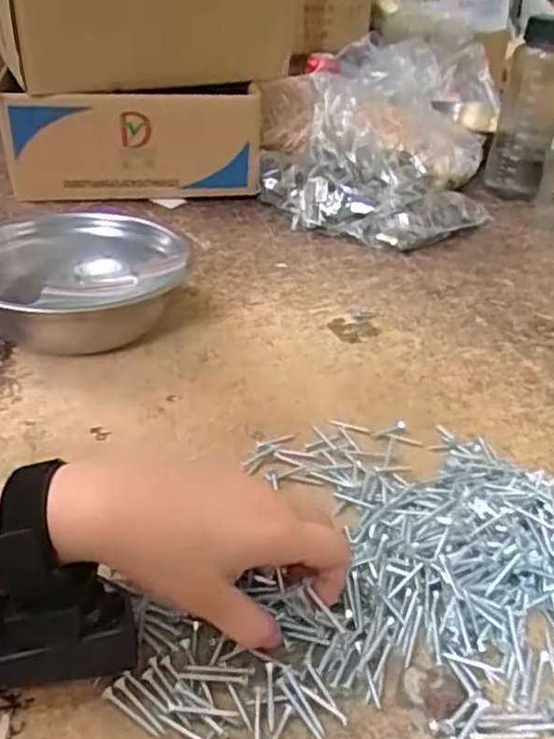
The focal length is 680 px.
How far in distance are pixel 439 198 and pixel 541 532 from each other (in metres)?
0.575

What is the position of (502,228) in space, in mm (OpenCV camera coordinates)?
(298, -187, 893)

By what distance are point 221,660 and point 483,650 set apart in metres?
0.138

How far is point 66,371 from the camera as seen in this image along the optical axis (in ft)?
1.760

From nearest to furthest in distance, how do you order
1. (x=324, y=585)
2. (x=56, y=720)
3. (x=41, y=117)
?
1. (x=56, y=720)
2. (x=324, y=585)
3. (x=41, y=117)

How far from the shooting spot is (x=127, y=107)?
0.793m

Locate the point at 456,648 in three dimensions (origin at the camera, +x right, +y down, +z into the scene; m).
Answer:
(0.092, 0.144, 0.358)

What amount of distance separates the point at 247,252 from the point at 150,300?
0.255 m

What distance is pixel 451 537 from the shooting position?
393mm

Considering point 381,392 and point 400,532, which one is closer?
point 400,532

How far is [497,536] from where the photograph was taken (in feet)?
1.272

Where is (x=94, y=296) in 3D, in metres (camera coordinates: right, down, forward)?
(-0.136, -0.054, 0.497)

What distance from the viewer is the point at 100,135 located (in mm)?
812

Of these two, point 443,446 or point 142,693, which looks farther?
point 443,446

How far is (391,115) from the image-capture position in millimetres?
1032

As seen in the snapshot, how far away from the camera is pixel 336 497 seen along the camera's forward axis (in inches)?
17.45

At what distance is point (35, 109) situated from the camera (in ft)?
2.546

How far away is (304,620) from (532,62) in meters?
0.866

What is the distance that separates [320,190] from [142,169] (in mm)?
226

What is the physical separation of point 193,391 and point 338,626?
234 millimetres

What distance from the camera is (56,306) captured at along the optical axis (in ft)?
1.610

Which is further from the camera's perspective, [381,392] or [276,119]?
[276,119]

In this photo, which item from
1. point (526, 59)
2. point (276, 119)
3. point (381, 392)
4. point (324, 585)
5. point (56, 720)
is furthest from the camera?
point (276, 119)
